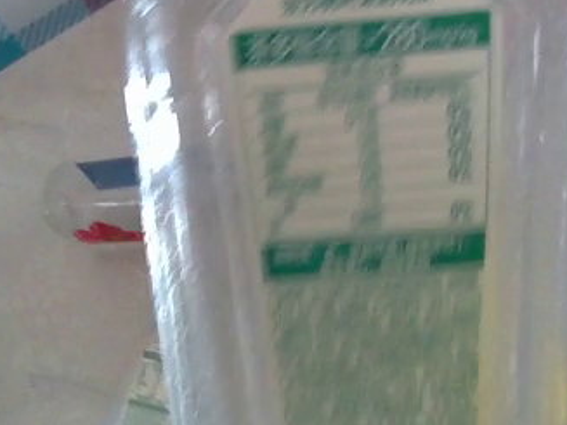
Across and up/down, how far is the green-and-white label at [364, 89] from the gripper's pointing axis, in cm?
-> 1.5cm right, then 4.3cm up
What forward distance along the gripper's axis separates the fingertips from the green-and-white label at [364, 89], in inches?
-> 0.2in
